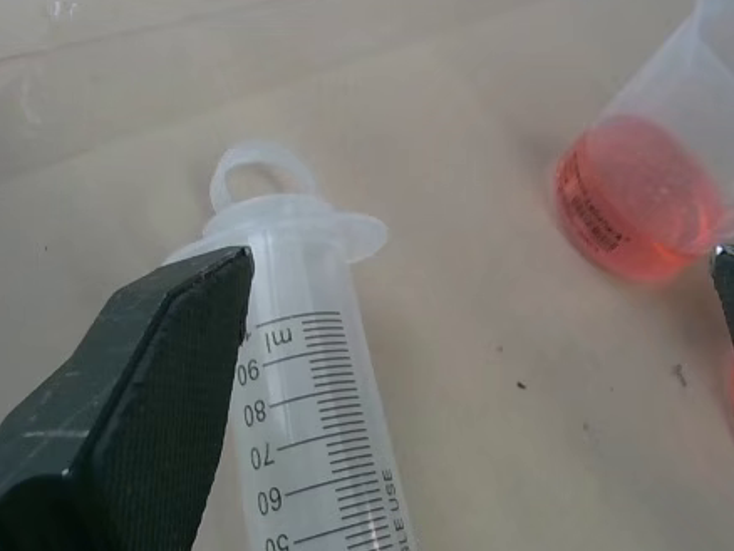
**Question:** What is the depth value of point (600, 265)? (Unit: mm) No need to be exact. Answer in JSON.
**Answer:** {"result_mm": 246}

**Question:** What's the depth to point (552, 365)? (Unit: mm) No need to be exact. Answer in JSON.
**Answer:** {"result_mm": 213}

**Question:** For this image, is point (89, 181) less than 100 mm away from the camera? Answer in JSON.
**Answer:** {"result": false}

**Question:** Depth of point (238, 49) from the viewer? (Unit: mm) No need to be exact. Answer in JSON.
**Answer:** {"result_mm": 241}

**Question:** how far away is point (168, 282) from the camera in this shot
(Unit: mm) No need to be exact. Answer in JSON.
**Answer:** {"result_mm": 83}

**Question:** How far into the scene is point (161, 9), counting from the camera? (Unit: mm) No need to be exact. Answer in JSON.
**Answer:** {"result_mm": 238}

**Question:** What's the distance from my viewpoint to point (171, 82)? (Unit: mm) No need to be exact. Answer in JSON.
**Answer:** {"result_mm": 221}

